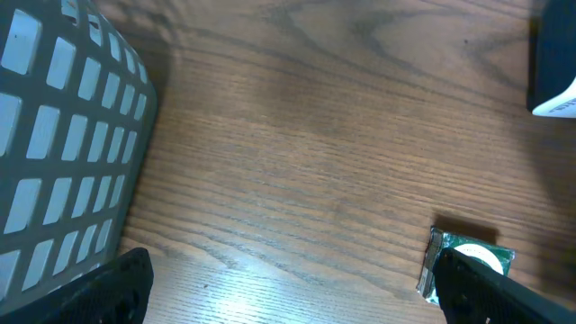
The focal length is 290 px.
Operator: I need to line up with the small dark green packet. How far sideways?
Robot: Right 17.6 cm.
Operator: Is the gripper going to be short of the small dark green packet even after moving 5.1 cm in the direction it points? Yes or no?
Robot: Yes.
